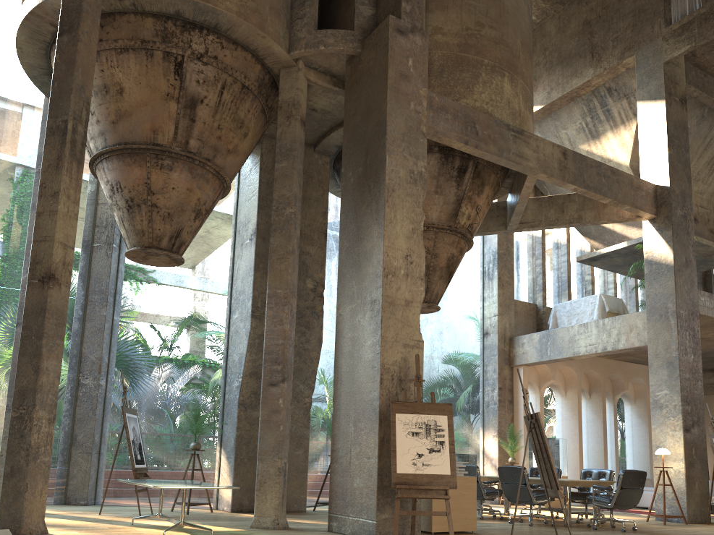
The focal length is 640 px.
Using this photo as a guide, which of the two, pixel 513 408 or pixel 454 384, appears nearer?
pixel 513 408

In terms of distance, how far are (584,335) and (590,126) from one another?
16.6 ft

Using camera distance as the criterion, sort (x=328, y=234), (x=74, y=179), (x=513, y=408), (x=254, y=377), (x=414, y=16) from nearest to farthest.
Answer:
(x=74, y=179) < (x=414, y=16) < (x=254, y=377) < (x=513, y=408) < (x=328, y=234)

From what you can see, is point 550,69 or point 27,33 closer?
point 27,33

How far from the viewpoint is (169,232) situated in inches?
354

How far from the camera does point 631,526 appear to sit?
9.61 meters

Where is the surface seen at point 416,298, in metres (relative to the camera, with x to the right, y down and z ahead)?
(0.72, 0.39, 7.73)

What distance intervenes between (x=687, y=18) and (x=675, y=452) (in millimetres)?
8221

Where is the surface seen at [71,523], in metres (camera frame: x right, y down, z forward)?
(-3.49, 3.11, 7.40)

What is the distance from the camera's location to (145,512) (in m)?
9.18

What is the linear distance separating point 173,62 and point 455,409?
50.9 metres

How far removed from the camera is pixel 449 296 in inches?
2384

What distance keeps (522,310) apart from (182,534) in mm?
11508

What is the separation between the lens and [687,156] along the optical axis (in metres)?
12.9

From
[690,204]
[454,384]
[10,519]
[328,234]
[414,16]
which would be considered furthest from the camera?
[454,384]

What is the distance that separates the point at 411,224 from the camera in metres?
7.97

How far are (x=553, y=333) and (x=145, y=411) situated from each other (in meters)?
33.0

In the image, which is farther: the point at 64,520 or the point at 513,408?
the point at 513,408

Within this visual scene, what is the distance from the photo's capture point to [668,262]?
1202 cm

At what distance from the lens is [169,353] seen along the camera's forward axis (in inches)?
1846

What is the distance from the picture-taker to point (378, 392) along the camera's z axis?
7153mm

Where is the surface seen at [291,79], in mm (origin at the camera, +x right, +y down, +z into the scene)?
(-928, -2620, 9410)

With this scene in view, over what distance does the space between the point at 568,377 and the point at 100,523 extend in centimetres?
1238
